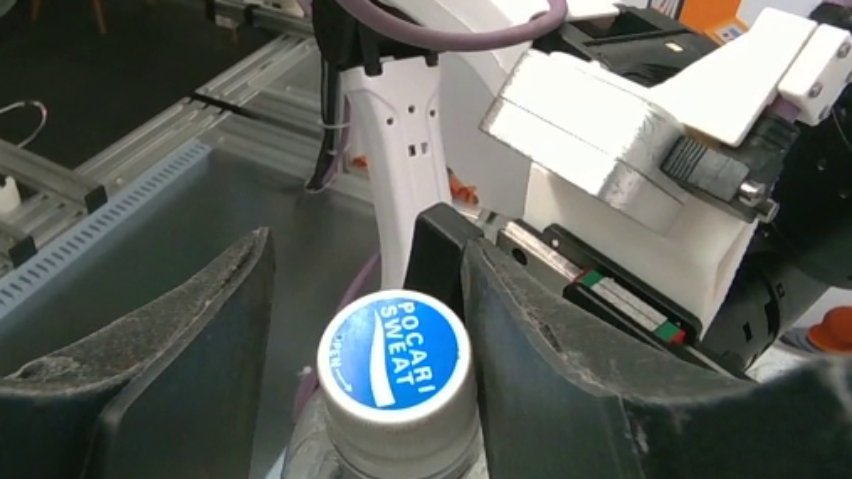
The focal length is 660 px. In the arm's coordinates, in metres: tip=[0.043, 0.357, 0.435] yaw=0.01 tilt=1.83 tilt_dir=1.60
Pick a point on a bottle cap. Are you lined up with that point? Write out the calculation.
Bottle cap: pixel (397, 357)
Where the gripper would land, going straight down: below the picture
Error right in the picture ~ 0.006 m
Error up in the picture ~ -0.032 m (as if seen from straight overhead; perspective puts the point's pixel above the landing spot)
Picture right, in the arm's axes = (cos(yaw), sin(yaw)) = (cos(0.01), sin(0.01)) = (1.000, 0.010)
Picture up, in the arm's axes = (-sin(yaw), cos(yaw)) = (-0.010, 1.000)
Move = error right * picture right + error up * picture up = 0.006 * (1.000, 0.010) + (-0.032) * (-0.010, 1.000) = (0.006, -0.032) m
Goal = tip + move = (0.043, 0.357) + (0.006, -0.032) = (0.049, 0.325) m
Length of the move = sqrt(0.006**2 + (-0.032)**2) = 0.033 m
Lined up (within 0.02 m)? 0.033 >= 0.02, so no
